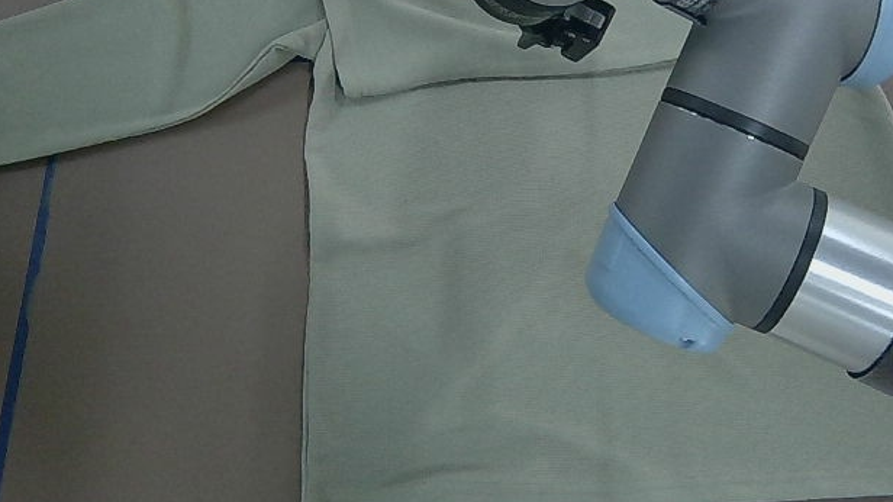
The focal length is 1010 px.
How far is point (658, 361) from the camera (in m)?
0.803
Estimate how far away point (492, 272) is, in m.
0.829
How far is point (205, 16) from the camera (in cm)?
91.2
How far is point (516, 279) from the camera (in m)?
0.824
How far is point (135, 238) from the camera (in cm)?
83.5
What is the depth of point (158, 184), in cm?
85.5
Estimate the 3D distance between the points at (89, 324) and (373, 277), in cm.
22.9
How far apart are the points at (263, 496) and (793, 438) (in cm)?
40.8
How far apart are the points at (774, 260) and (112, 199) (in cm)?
61.3
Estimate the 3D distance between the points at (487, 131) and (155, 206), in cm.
28.5
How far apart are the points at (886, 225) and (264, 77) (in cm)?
58.6
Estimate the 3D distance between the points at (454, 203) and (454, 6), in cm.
18.7
